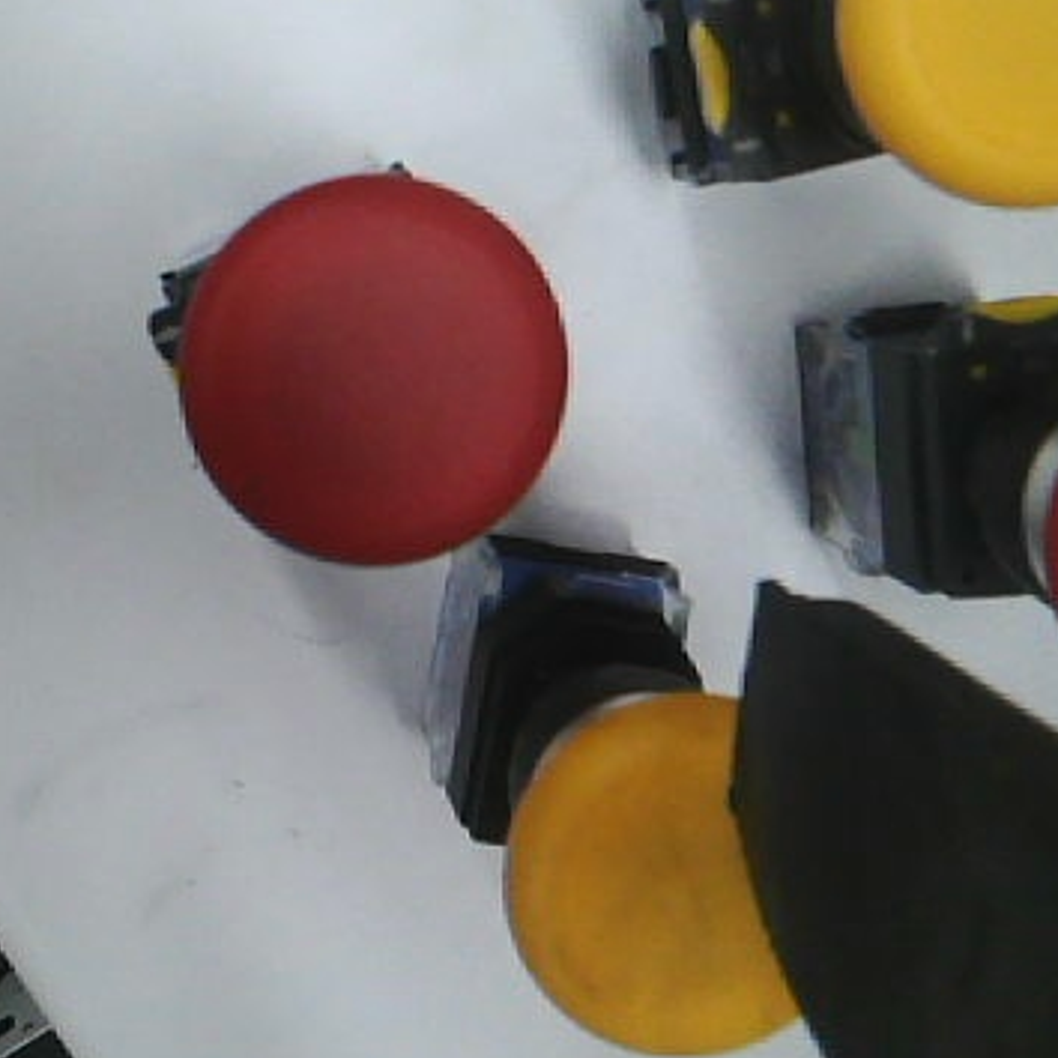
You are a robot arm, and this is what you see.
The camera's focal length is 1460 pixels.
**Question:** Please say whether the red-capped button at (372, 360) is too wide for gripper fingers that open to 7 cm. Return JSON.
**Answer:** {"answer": false}

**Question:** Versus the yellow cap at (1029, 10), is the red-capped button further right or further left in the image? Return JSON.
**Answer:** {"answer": "left"}

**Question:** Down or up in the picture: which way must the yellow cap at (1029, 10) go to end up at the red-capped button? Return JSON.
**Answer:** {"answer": "down"}

